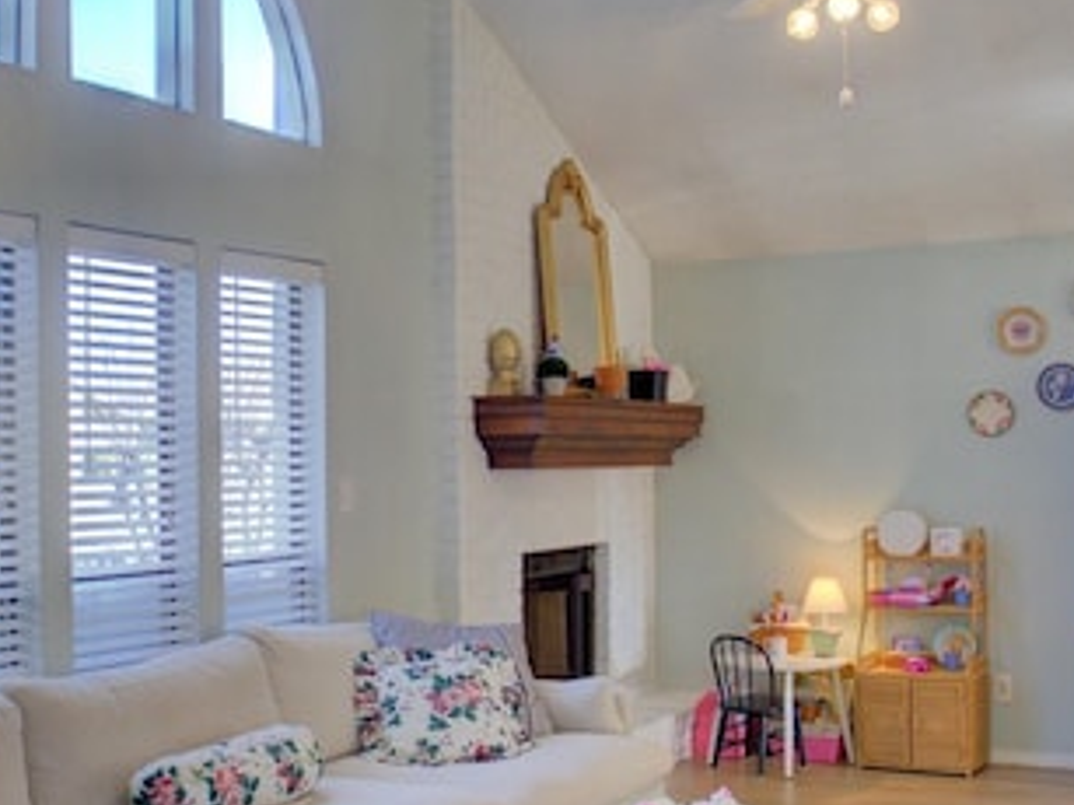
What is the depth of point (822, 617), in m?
7.098
